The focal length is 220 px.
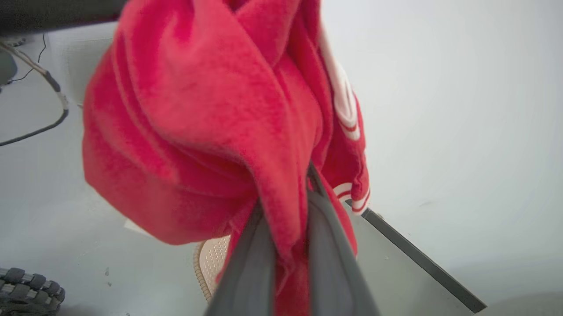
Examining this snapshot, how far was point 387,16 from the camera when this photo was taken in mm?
483

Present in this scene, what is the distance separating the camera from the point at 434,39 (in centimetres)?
42.2

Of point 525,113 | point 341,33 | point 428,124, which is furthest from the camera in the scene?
point 341,33

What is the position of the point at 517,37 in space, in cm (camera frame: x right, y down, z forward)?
(37.6, -18.9, 32.6)

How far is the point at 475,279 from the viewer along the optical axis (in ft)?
1.537

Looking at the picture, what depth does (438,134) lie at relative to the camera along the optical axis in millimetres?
462

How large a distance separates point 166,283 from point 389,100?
689 millimetres

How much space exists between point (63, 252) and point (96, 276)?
0.363ft

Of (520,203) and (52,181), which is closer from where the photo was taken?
(520,203)

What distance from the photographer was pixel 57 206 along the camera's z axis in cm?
56.5

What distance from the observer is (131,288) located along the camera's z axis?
471 mm

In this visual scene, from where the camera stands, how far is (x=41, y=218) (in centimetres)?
53.4

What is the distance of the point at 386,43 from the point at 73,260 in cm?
88.1

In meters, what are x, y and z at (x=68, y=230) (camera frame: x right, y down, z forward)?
(-0.538, 0.190, 0.527)

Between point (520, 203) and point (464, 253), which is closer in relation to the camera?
point (520, 203)

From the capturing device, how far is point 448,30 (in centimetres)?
40.0

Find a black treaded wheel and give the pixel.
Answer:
(26, 289)

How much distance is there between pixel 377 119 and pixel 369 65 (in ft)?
0.453
